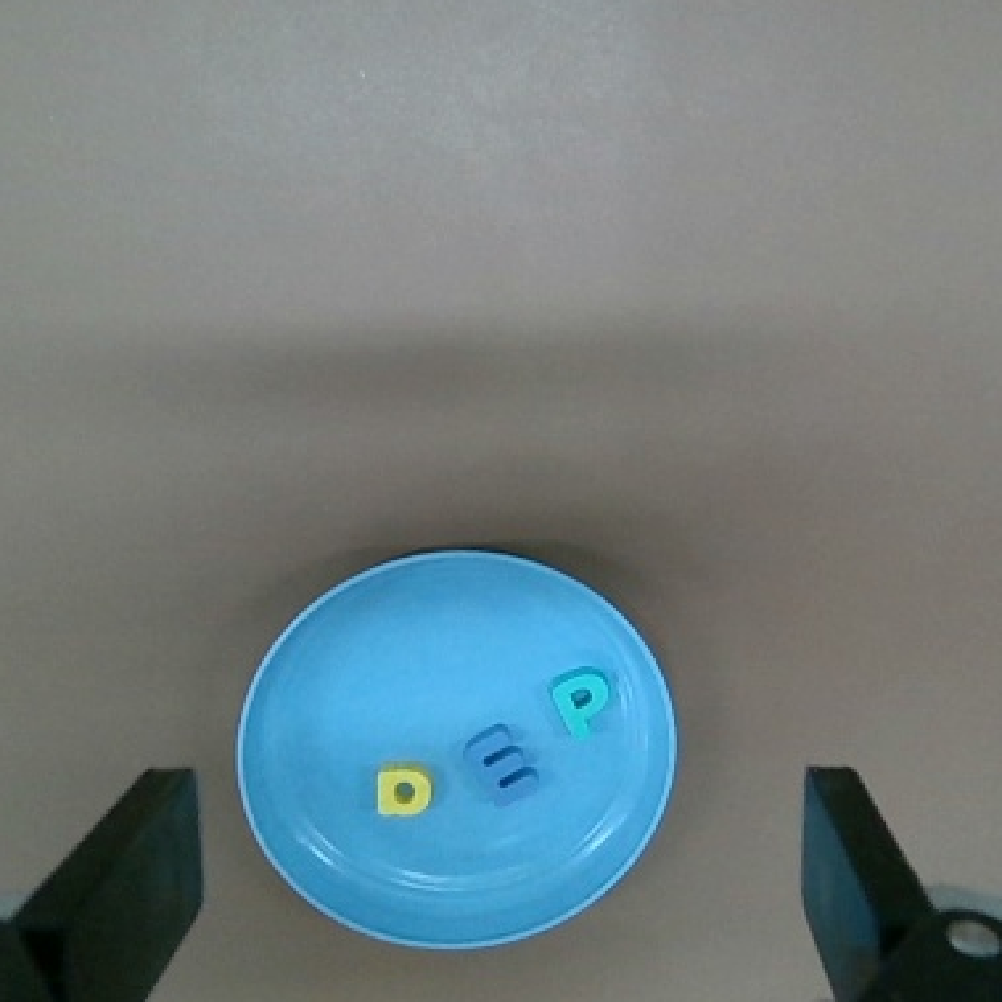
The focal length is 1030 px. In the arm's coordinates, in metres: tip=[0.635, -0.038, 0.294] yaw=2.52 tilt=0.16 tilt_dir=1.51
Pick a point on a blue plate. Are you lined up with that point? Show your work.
Blue plate: pixel (310, 683)
Spot straight below the gripper: (487, 396)
Offset right in the picture ≈ -0.086 m
Offset up in the picture ≈ -0.128 m
Picture right, in the arm's axes = (cos(yaw), sin(yaw)) = (cos(2.52), sin(2.52)) = (-0.813, 0.582)
Picture up, in the arm's axes = (-sin(yaw), cos(yaw)) = (-0.582, -0.813)
Move = offset right · picture right + offset up · picture up = -0.086 · (-0.813, 0.582) + (-0.128) · (-0.582, -0.813) = (0.144, 0.054) m
Target = tip + move = (0.635, -0.038) + (0.144, 0.054) = (0.779, 0.016) m
Length of the move = √(0.144² + 0.054²) = 0.154 m
Lined up (within 0.02 m)? 0.154 ≥ 0.02, so no
